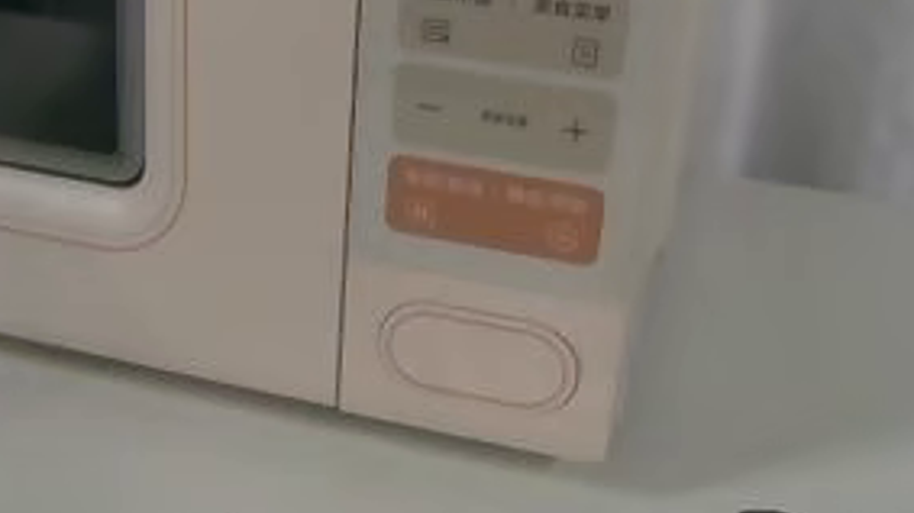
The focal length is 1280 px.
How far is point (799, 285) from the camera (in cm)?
50.3
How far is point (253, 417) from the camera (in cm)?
39.4
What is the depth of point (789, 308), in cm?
48.6
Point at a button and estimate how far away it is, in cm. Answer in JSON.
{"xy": [486, 350], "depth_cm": 35.8}
